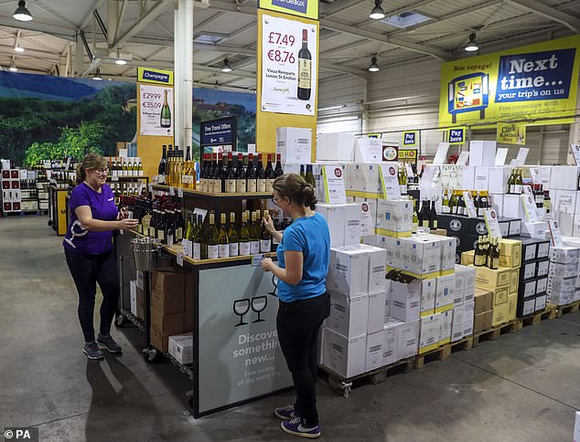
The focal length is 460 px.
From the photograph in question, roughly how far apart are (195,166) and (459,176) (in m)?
3.94

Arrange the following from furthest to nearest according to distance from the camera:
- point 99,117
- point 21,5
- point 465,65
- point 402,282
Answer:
point 99,117, point 465,65, point 21,5, point 402,282

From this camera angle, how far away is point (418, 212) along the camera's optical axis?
562 centimetres

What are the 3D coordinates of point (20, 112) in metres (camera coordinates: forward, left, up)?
(14.81, 8.70, 3.50)

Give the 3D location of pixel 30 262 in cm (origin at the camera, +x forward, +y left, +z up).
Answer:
(746, 422, -68)

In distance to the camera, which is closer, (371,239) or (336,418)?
(336,418)

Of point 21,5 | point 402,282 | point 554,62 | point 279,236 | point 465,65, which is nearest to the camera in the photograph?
point 279,236

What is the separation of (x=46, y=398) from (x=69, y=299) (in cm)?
259

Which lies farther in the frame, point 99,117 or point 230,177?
point 99,117

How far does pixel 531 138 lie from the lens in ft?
36.8

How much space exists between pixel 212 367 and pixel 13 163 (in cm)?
1401

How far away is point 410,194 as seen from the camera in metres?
6.37

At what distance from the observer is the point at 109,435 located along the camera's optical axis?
8.89 ft

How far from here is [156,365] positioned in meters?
3.67

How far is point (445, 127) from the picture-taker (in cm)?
1259

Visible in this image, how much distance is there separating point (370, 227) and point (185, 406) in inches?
80.3

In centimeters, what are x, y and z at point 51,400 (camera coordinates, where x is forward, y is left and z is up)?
(311, 161, -122)

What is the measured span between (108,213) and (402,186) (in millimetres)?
3142

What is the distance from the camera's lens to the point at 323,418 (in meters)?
2.94

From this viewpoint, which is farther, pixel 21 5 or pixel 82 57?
pixel 82 57

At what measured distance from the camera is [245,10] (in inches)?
372

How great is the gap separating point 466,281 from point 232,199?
231cm

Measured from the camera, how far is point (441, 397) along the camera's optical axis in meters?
3.29
